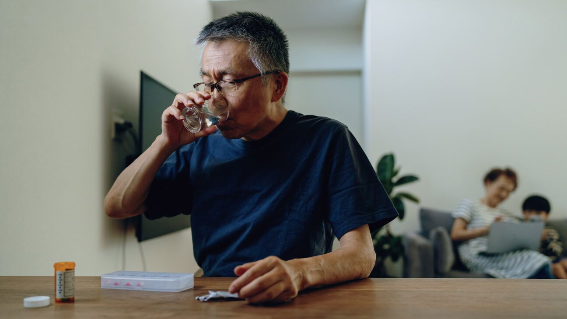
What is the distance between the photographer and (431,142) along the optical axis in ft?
15.1

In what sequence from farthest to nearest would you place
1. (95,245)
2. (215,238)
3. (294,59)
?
(294,59) > (95,245) > (215,238)

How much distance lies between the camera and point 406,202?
4559 millimetres

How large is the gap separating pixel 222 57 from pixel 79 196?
1.03m

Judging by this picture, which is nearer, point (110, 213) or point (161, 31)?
point (110, 213)

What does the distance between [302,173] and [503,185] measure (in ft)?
10.7

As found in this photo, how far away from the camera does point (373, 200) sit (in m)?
1.20

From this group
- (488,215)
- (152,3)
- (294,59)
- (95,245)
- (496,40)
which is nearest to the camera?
(95,245)

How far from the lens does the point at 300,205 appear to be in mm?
1269

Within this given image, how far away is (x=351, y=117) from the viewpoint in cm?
553

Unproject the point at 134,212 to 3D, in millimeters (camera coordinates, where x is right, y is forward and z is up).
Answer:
(-450, 1411, -159)

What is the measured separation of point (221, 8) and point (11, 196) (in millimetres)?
3832

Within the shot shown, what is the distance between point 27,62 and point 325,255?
1.20 meters

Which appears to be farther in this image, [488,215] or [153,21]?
[488,215]

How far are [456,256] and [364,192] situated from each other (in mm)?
2883

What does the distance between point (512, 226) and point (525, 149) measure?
143 cm

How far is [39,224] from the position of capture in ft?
5.28

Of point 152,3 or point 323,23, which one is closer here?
point 152,3

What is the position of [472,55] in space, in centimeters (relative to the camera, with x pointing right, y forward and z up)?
(187, 462, 103)

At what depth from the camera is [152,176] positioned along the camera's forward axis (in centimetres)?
135

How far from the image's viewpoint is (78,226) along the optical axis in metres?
1.91

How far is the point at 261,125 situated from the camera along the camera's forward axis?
1.37 m

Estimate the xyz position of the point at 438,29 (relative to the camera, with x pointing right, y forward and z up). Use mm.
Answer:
(1546, 4652, 1295)
